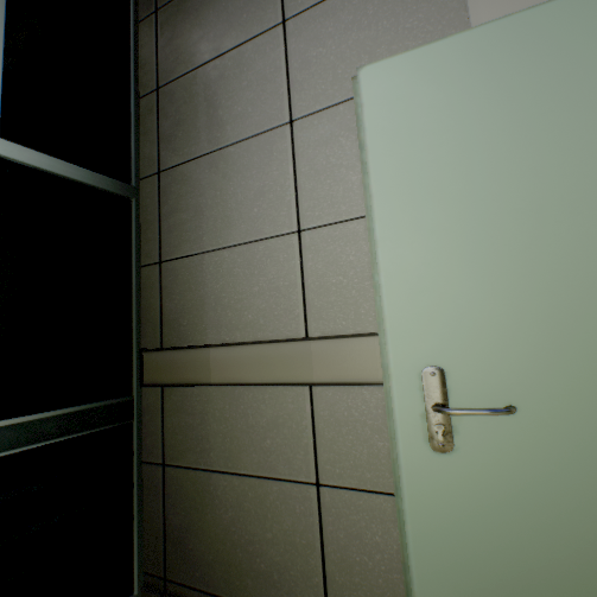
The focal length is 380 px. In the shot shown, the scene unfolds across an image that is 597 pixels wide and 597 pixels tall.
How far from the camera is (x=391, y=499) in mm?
1322

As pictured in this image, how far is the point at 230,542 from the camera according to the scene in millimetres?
1630

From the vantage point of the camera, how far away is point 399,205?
1.13 metres

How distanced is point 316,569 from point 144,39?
9.00 ft

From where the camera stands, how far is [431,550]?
1.05 metres

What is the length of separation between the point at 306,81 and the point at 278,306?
0.97 metres

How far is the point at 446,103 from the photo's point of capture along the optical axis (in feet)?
3.59

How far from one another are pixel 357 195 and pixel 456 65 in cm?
51

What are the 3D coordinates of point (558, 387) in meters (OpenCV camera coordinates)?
(0.64, 0.22, 0.95)

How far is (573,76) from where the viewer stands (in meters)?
0.97

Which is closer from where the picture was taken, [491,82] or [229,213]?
[491,82]

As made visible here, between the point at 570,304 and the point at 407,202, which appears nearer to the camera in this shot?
the point at 570,304

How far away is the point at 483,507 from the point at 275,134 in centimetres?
152

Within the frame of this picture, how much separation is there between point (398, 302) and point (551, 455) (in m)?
0.52

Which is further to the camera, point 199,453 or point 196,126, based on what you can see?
point 196,126

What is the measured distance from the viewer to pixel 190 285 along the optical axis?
1.83 m

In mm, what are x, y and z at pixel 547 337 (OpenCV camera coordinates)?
(629, 97, 967)

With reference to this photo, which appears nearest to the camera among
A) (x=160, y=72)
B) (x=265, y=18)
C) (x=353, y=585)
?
(x=353, y=585)

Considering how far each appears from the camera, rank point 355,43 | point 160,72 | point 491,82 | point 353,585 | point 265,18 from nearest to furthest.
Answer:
1. point 491,82
2. point 353,585
3. point 355,43
4. point 265,18
5. point 160,72

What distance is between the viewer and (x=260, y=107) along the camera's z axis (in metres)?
1.68

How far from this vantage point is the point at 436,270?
1082 millimetres

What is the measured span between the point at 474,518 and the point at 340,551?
594mm

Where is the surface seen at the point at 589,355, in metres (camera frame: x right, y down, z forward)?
(0.70, 0.14, 0.93)
